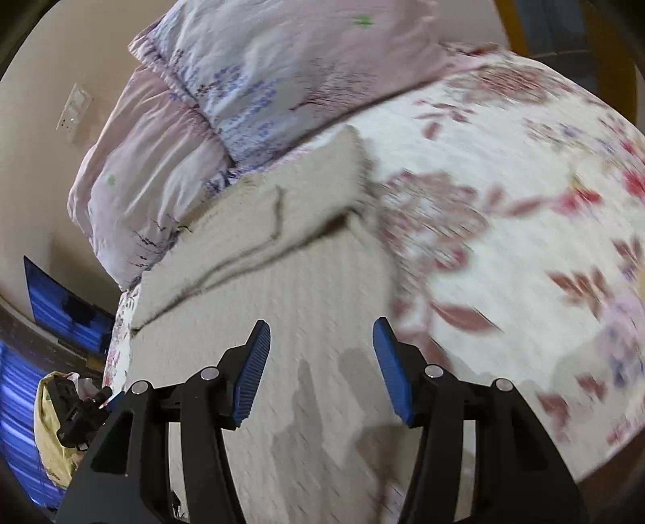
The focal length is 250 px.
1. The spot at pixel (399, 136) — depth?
About 26.3cm.
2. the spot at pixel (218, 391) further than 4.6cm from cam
Yes.
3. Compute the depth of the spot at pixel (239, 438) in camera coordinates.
About 15.2cm.
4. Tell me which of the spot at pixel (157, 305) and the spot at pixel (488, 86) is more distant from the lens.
The spot at pixel (157, 305).
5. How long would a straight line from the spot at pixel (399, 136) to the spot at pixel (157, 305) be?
About 45.8cm.
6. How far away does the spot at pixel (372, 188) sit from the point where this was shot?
About 23.9cm.
